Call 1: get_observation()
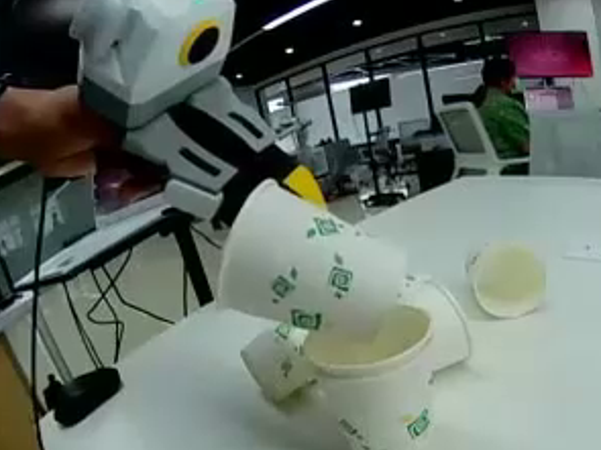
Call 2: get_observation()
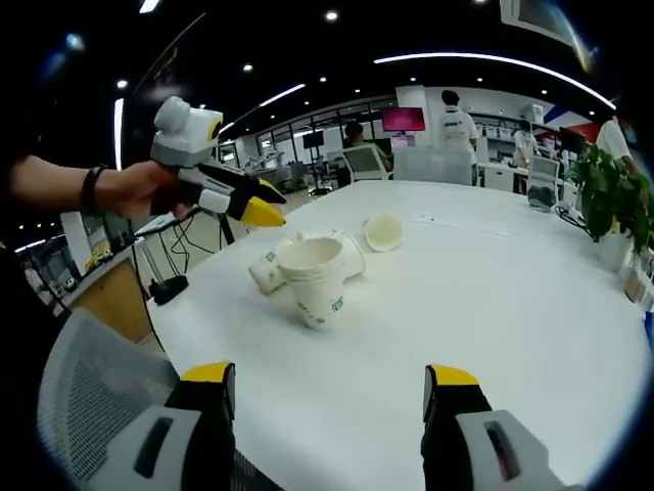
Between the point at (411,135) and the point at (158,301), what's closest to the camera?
the point at (158,301)
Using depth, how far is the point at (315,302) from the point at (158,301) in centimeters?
39.4 cm
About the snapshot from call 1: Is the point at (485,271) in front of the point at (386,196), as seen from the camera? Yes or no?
yes
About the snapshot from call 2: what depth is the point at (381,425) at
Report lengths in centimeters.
14.5 cm
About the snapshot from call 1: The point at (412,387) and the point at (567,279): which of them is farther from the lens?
the point at (567,279)
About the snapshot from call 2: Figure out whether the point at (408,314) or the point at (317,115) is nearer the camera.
the point at (408,314)
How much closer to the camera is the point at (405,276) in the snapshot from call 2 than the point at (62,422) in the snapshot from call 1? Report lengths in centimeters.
7.9 cm
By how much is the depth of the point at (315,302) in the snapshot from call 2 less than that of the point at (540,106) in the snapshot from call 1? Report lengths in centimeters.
240.2 cm
